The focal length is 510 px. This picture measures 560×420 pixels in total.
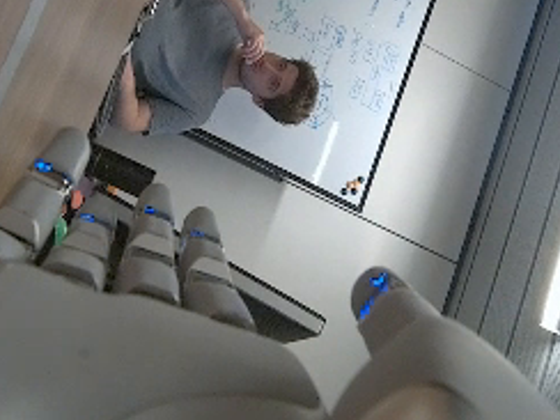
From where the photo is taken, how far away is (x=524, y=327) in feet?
6.692

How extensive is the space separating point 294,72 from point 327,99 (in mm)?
488

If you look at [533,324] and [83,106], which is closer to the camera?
[83,106]

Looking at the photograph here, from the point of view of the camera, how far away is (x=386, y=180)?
2.430 metres

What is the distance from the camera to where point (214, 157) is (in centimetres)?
219.3

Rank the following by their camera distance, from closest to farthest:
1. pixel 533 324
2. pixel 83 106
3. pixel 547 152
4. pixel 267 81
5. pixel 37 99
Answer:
1. pixel 37 99
2. pixel 83 106
3. pixel 267 81
4. pixel 533 324
5. pixel 547 152

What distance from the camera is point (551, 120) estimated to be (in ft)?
7.479

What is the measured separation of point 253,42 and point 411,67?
93.3cm

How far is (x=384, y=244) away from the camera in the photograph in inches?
95.63

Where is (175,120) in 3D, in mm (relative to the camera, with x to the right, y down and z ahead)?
(-351, -280, 1668)

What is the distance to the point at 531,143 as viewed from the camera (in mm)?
2344

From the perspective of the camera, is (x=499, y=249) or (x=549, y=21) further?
(x=549, y=21)

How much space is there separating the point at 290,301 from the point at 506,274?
1.764 metres

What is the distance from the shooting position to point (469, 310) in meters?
2.353

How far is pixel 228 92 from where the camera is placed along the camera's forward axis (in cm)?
202.7

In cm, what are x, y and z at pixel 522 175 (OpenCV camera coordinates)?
(108.2, -15.1, 233.6)

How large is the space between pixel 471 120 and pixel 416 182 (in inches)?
16.44

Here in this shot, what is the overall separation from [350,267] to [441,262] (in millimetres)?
469

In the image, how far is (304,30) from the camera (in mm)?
2115

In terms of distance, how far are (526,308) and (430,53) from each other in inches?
45.95

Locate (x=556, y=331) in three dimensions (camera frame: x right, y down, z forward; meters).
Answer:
(0.915, 0.367, 1.769)

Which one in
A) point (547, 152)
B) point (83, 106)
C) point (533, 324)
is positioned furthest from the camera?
point (547, 152)

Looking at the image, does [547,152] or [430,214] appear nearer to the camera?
[547,152]
